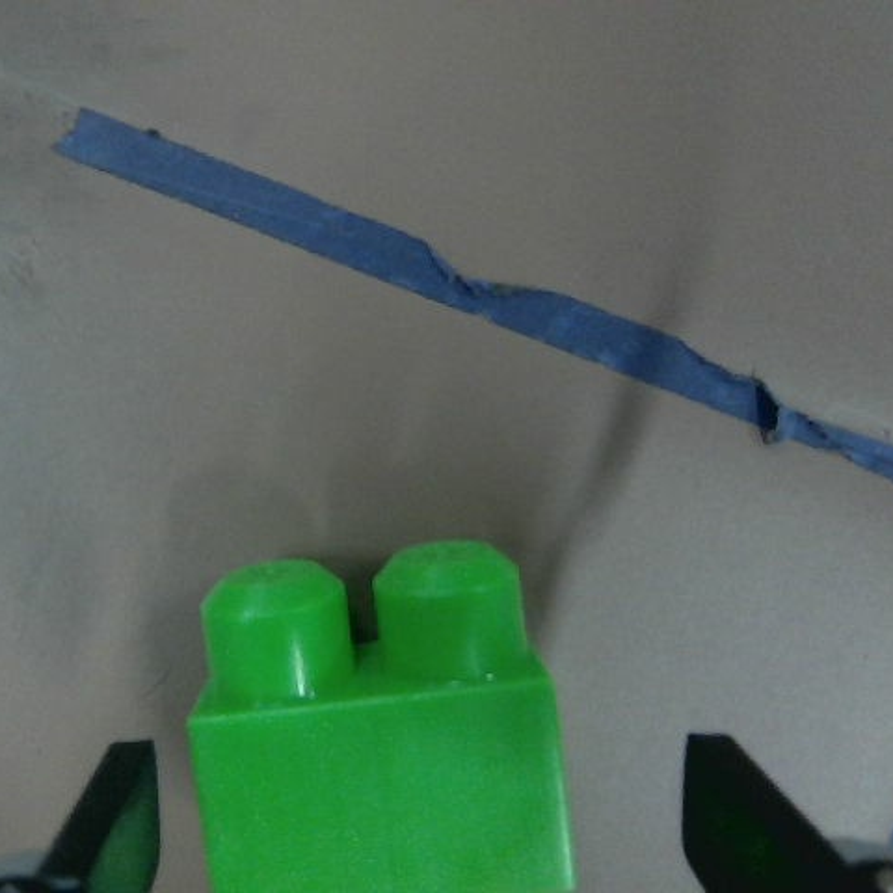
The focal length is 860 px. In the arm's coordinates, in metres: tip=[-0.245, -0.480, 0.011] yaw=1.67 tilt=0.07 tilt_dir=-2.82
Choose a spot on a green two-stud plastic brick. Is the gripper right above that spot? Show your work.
Green two-stud plastic brick: at (391, 763)
Going straight down, the gripper lands at: (416, 760)
Gap right in the image ≈ -0.004 m
Gap up in the image ≈ 0.006 m
Image right, in the arm's axes = (cos(yaw), sin(yaw)) = (cos(1.67), sin(1.67)) = (-0.099, 0.995)
Image up, in the arm's axes = (-sin(yaw), cos(yaw)) = (-0.995, -0.099)
Move = gap right * image right + gap up * image up = -0.004 * (-0.099, 0.995) + 0.006 * (-0.995, -0.099) = (-0.006, -0.005) m
Goal = tip + move = (-0.245, -0.480) + (-0.006, -0.005) = (-0.251, -0.485) m
Length of the move = sqrt((-0.006)^2 + (-0.005)^2) = 0.008 m
Lined up (within 0.02 m)? 0.008 < 0.02, so yes
